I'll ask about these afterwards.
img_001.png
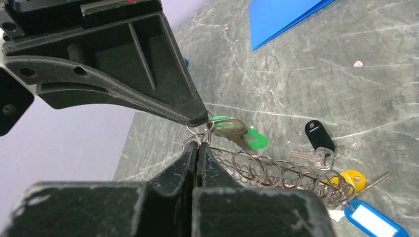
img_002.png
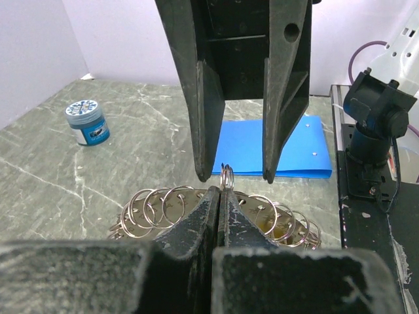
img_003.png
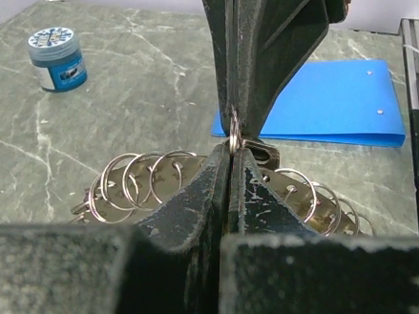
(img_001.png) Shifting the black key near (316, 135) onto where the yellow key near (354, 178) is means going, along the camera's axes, 1.7 centimetres right, 4.0 centimetres down and 4.3 centimetres back.
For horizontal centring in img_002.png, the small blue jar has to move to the right.
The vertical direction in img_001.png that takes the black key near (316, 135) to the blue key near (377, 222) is down.
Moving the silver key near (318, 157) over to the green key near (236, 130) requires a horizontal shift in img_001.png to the left.
